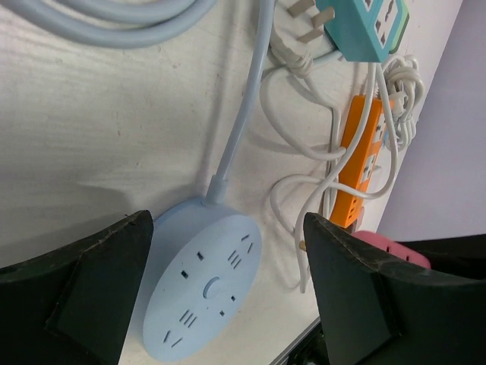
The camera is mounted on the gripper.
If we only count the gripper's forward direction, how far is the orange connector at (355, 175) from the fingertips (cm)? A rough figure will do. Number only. 14
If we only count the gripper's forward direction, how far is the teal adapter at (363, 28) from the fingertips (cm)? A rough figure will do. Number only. 14
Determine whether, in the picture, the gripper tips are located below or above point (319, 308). above
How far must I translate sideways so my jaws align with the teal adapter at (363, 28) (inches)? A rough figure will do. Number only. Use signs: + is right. 4
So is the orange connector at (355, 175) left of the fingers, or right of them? right
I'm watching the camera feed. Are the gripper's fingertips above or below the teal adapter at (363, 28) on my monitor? below
